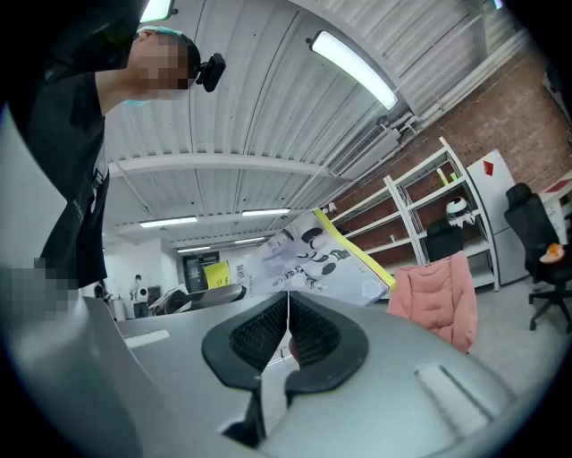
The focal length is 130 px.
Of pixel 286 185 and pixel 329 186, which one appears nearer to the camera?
pixel 286 185

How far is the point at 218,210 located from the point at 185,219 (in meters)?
1.002

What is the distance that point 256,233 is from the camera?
5881 mm

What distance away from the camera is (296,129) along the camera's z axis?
1698 millimetres

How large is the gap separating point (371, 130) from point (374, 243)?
7.414 ft

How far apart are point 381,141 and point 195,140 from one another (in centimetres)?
282.1

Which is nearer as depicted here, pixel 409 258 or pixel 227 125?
pixel 227 125

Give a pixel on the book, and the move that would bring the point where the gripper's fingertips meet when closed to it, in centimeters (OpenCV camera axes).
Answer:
(322, 254), offset (5.8, -1.3, 8.1)

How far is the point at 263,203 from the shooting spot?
362.5cm

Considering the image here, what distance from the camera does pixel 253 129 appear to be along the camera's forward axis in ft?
5.062

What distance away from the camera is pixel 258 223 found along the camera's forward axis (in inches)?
197.98

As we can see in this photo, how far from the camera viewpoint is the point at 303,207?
471.4 cm

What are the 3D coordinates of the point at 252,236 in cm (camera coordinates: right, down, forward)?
(-148.5, 45.2, 577.3)

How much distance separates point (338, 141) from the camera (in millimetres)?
2077

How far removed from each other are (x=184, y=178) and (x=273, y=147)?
5.292ft

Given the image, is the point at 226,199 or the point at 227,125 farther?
the point at 226,199

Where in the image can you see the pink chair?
(439, 296)

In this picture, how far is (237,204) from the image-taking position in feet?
10.795

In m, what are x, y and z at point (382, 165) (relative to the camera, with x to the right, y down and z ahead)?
(1.983, -1.242, 2.311)
